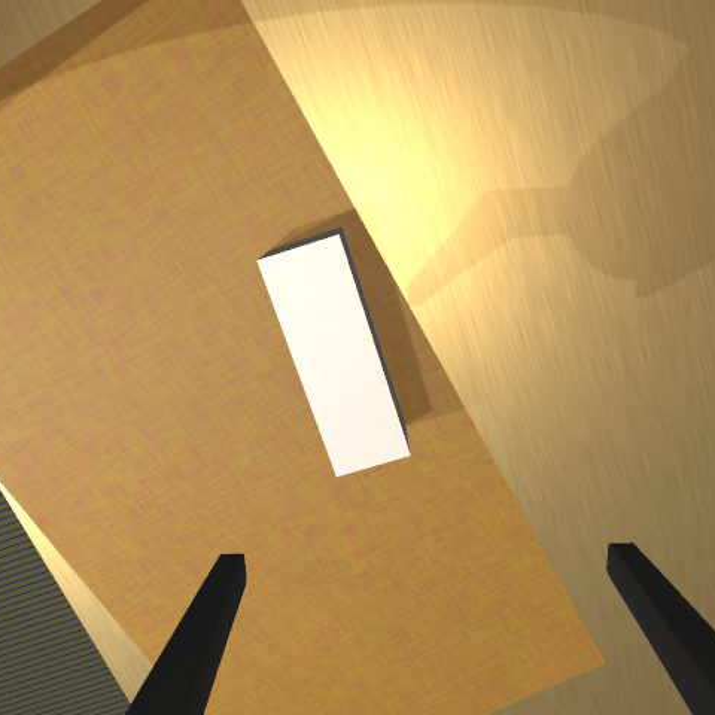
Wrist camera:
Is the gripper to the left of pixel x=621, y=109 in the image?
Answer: yes
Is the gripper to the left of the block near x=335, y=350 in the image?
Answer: no
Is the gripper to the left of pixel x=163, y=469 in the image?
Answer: no
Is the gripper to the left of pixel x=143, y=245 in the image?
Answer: no
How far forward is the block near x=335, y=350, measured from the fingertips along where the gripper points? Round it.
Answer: 11 cm.
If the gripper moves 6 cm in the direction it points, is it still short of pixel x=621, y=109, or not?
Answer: yes
